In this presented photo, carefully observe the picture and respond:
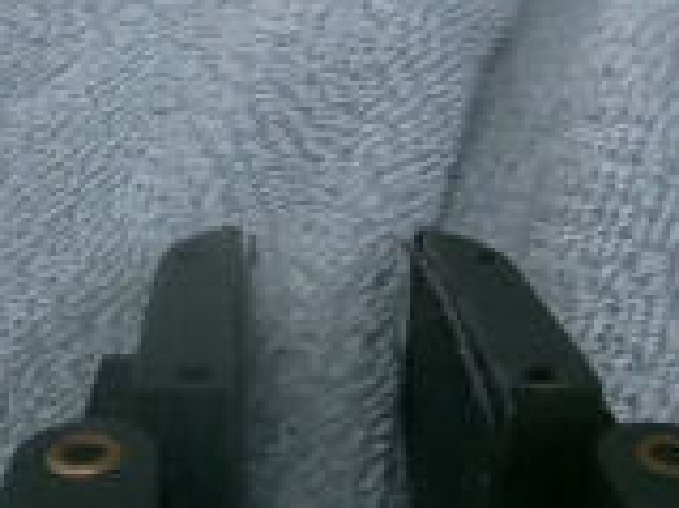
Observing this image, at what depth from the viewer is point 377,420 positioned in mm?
101

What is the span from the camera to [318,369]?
0.103 metres

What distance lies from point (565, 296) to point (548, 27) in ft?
0.212

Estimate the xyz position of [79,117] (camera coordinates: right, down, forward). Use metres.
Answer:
(-0.043, -0.023, 0.149)

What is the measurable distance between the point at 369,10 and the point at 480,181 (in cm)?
3.2

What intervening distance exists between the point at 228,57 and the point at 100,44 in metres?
0.026

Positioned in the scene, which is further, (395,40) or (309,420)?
(395,40)

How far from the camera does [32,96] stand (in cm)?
15.2

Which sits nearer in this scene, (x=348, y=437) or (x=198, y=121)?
(x=348, y=437)

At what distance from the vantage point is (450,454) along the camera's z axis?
3.42 inches

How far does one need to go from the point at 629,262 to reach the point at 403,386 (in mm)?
29

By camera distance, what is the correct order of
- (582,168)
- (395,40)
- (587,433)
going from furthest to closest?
1. (395,40)
2. (582,168)
3. (587,433)

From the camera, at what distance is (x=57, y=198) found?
13.6cm

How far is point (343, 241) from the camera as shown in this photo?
0.116 meters

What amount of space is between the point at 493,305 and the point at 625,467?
0.023 meters

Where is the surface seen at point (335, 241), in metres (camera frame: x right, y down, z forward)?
(-0.001, -0.002, 0.117)

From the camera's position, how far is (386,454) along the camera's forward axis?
10.0cm

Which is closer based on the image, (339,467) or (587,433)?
(587,433)

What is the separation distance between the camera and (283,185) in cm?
12.6

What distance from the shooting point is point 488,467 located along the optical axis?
78mm

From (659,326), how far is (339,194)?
0.042 meters

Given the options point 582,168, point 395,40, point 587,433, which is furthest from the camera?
point 395,40

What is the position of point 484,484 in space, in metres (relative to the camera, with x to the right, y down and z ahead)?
(0.012, 0.019, 0.079)
